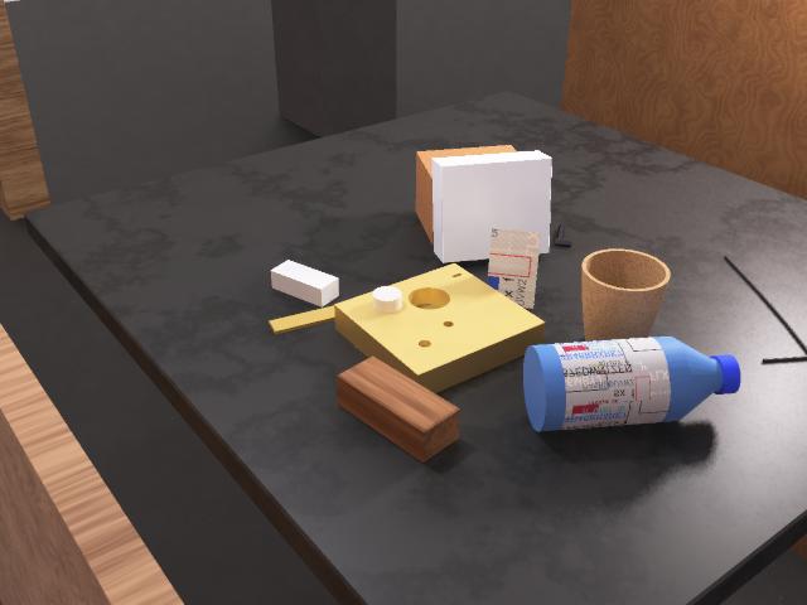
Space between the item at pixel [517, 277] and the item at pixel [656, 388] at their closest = 5.2 inches
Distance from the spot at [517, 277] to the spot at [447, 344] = 5.1 inches
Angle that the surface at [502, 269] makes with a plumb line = 13°
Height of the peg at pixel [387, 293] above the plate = 0.5 inches
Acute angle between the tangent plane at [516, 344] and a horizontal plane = 90°
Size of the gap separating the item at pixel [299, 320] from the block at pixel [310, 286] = 0.3 inches
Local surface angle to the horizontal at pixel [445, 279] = 0°
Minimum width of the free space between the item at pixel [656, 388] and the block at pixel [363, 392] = 2.3 inches
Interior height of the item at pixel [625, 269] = 2.9 inches
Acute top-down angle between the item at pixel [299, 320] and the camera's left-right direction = 25°
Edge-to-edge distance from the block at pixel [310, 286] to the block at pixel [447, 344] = 1.5 inches
